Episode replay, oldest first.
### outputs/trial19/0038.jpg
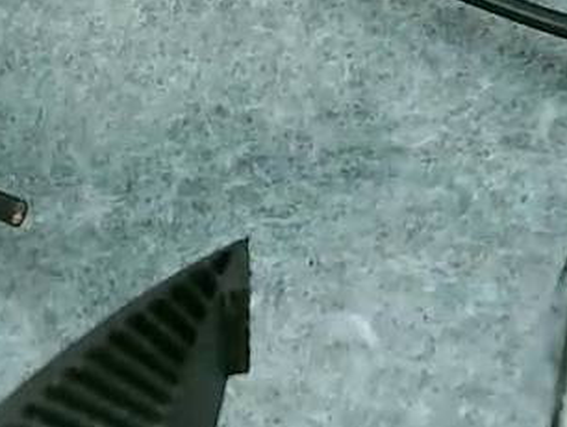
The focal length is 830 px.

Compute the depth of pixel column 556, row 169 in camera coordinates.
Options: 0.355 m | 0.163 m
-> 0.163 m
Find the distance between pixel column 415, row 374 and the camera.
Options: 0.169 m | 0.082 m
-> 0.169 m
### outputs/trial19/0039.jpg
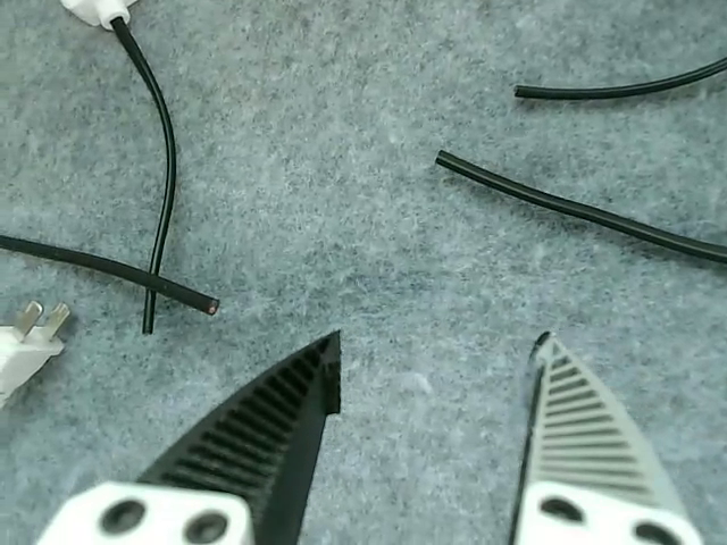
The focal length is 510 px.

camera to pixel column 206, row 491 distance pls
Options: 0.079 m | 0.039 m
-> 0.079 m
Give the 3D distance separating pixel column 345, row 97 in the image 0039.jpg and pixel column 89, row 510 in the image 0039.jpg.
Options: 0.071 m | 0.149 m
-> 0.149 m
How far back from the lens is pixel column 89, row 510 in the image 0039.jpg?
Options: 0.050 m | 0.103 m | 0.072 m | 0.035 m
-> 0.072 m
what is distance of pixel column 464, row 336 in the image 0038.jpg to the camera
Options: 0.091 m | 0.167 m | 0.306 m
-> 0.167 m
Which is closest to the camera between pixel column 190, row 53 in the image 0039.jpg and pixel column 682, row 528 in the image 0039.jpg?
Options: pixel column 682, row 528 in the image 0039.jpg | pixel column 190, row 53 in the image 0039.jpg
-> pixel column 682, row 528 in the image 0039.jpg
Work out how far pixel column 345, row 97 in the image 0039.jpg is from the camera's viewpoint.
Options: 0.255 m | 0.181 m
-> 0.181 m
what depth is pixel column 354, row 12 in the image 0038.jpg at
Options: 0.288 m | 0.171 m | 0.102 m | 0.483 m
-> 0.171 m
